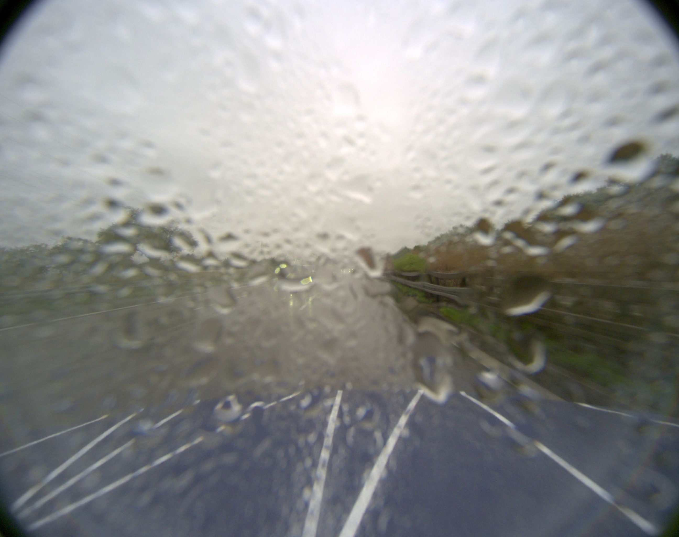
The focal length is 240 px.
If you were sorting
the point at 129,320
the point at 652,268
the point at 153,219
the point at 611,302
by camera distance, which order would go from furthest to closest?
the point at 153,219 → the point at 129,320 → the point at 652,268 → the point at 611,302

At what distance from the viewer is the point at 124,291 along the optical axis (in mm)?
15315

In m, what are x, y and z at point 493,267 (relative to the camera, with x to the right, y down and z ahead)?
(4.13, -0.10, 6.44)

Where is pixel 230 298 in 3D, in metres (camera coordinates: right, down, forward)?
(-6.53, 1.62, 14.08)

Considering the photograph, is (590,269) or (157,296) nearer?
(590,269)

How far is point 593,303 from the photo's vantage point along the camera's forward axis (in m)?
3.16

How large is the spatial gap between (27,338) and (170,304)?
6.17 meters

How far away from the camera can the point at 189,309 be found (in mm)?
10666

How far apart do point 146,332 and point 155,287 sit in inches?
557

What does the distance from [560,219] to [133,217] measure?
70.2 meters

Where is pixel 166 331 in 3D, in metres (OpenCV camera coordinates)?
(-4.88, 1.69, 6.66)

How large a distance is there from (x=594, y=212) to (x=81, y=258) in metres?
61.8

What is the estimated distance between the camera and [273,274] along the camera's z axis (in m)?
55.6

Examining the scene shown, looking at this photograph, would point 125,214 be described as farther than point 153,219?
No

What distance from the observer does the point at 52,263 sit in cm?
2790

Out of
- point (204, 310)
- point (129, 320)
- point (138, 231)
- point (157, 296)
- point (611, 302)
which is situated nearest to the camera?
point (611, 302)

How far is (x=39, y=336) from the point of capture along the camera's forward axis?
6697 mm

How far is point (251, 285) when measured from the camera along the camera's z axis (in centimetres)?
2525

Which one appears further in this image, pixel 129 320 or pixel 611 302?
pixel 129 320

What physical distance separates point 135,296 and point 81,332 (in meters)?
11.1

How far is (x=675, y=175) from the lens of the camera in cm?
2251

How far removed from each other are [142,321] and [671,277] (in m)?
12.4

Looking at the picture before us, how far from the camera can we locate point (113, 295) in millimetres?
14772
